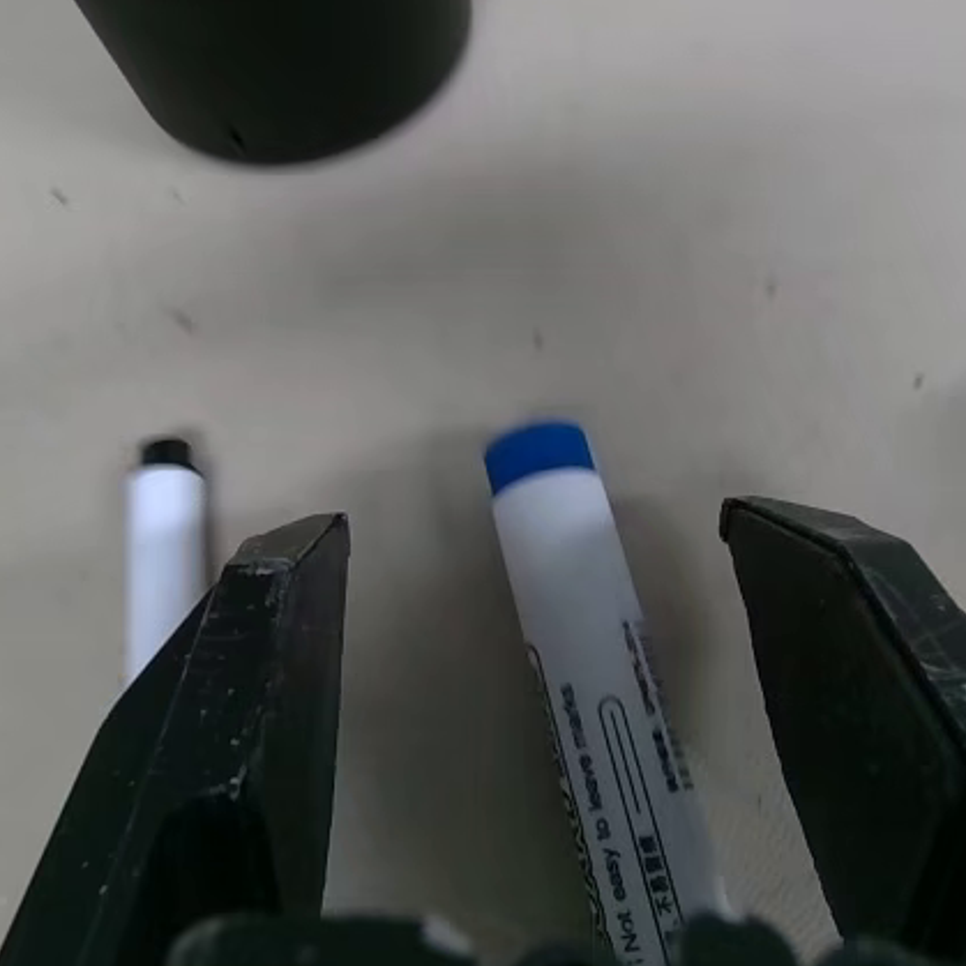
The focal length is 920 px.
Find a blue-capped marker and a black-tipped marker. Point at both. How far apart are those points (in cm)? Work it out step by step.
Blue-capped marker: at (600, 713), depth ≈ 10.2 cm
Black-tipped marker: at (169, 547), depth ≈ 12.1 cm
Difference in the image plane ≈ 5.7 cm
Depth difference = 12.1 - 10.2 = 1.9 cm
Distance = √(difference in the image plane² + depth difference²) = √(5.7² + 1.9²) = 6.0 cm
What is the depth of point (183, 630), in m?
0.072
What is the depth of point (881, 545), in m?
0.078
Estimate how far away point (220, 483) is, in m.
0.129
